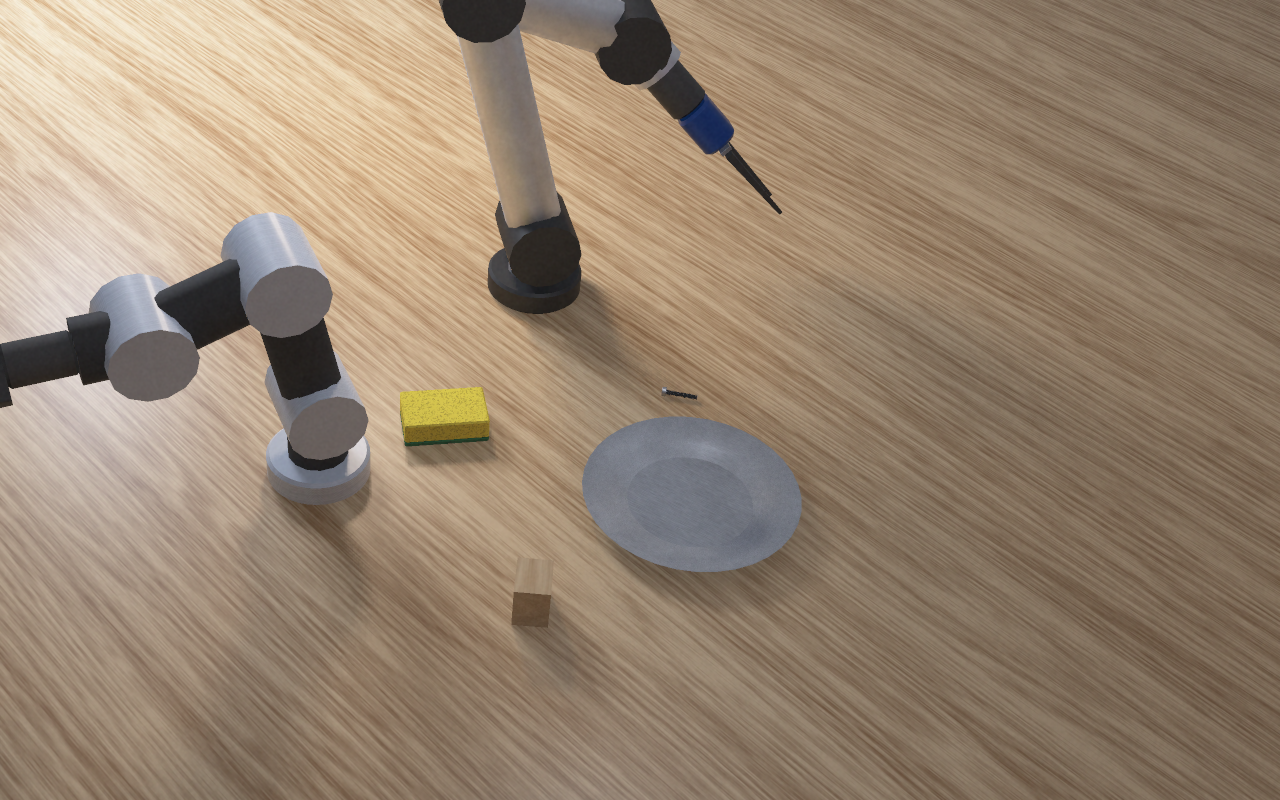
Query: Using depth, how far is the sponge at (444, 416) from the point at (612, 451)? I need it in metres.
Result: about 0.21 meters
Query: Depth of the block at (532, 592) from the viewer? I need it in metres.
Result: about 1.67 meters
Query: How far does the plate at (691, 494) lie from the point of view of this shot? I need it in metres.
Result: about 1.88 meters
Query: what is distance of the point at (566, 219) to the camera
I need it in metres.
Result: about 2.08 meters
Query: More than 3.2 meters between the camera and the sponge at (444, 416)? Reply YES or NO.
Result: NO
